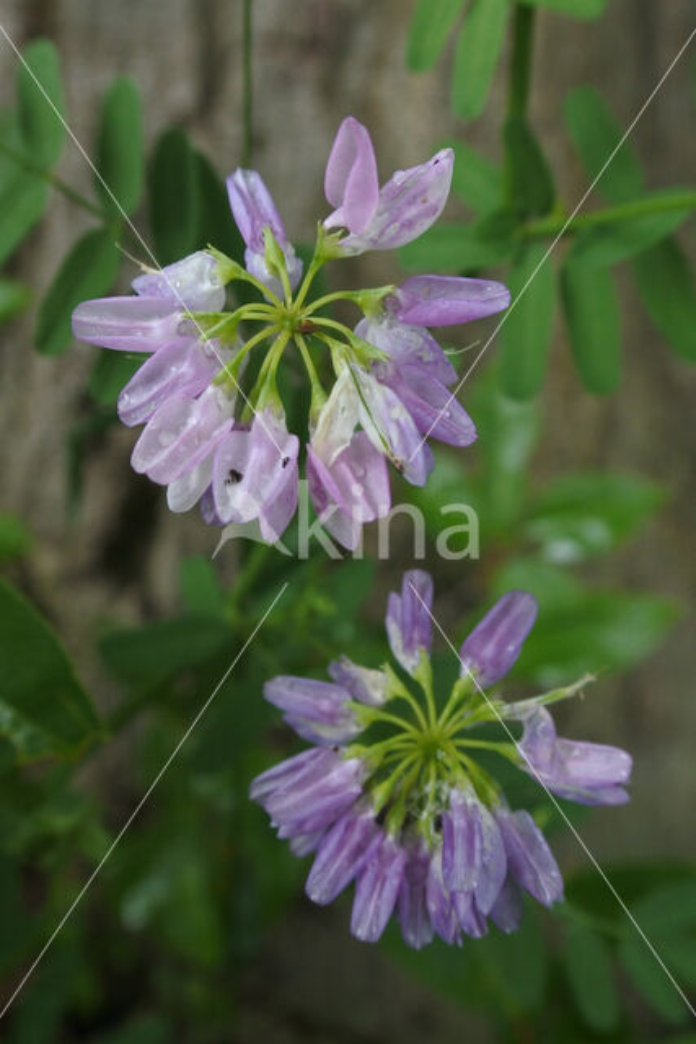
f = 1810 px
[request] Is the purple flower cluster @ (357, 362)'s width under 1cm?
a) No b) Yes
[reply] a) No
[request] In three-dimensional space, how far apart are the individual flower petal @ (255, 224) and the purple flower cluster @ (357, 362)?
[reply] 1.3cm.
[request] Need the farther of the green leaflet @ (527, 323) and the green stem @ (313, 377) from the camera.
a) the green stem b) the green leaflet
[reply] b) the green leaflet
